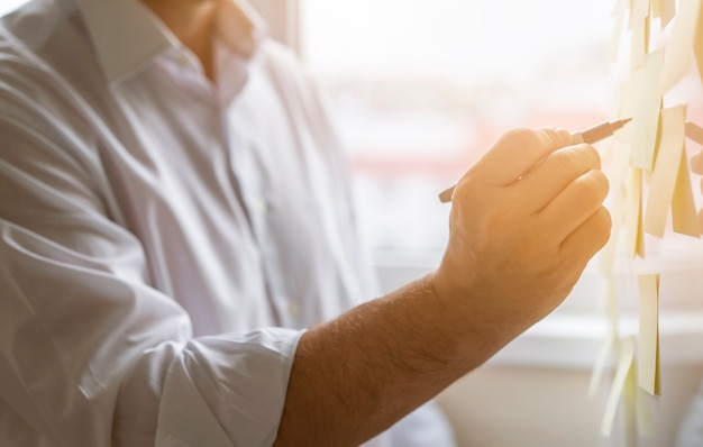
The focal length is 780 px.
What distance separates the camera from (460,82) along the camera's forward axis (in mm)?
1515

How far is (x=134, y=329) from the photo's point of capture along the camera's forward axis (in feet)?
2.48

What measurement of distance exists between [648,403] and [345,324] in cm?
26

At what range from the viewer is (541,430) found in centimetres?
135

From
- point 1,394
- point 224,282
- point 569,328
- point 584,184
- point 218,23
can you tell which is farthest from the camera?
point 569,328

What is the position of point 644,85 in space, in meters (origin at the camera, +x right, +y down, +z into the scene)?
(0.22, -0.10, 0.58)

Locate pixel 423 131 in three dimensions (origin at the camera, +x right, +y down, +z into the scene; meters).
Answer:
(0.15, -0.18, 1.57)

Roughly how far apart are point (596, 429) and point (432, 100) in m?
0.69

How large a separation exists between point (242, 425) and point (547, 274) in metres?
0.30

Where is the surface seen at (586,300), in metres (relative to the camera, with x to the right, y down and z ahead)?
(0.44, 0.15, 1.47)

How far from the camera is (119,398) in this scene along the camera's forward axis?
72 centimetres

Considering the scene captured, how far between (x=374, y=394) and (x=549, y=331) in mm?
782

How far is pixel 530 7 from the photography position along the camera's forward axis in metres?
1.43

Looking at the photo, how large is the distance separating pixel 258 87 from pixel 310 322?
399mm

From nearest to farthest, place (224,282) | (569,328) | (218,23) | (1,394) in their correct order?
(1,394), (224,282), (218,23), (569,328)

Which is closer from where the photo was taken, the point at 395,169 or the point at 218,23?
the point at 218,23

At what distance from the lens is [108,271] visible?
2.55 ft

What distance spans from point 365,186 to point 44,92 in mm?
863

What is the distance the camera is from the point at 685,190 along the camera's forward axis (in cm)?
53

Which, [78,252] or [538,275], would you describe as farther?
[78,252]

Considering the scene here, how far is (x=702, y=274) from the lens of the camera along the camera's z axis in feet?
1.69

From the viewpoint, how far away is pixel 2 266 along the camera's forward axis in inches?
28.6

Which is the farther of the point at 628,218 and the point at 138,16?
the point at 138,16
